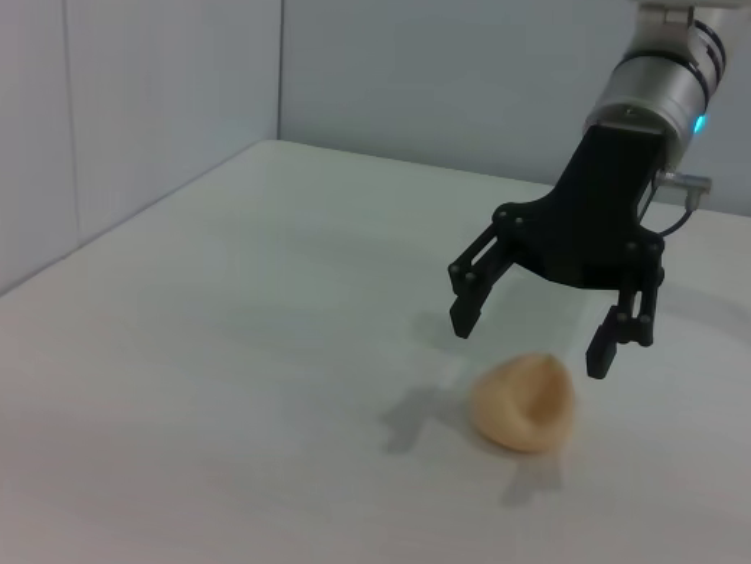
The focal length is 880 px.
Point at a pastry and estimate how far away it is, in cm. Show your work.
Location: (521, 400)
Endpoints: (468, 400), (572, 406)
Apparent span = √((572 − 468)² + (406 − 400)²) = 104 px
Real span ≈ 5.7 cm
Depth = focal length × real span / apparent span = 880 × 5.7 / 104 = 48.2 cm
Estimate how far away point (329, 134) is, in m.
0.96
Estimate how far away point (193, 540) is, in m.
0.41
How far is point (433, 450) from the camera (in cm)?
48.2
